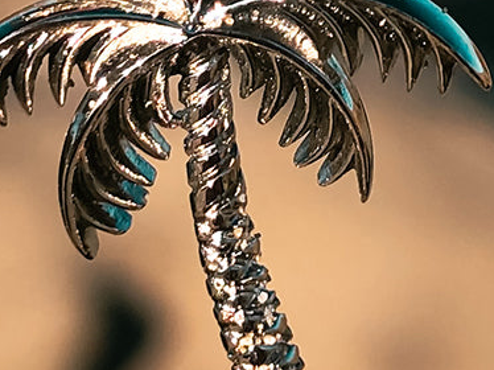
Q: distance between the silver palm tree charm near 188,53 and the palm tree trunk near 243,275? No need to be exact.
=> around 1 cm
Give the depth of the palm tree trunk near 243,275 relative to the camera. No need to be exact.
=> around 10 cm
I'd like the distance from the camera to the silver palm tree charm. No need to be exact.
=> around 10 cm
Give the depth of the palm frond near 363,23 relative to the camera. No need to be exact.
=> around 10 cm
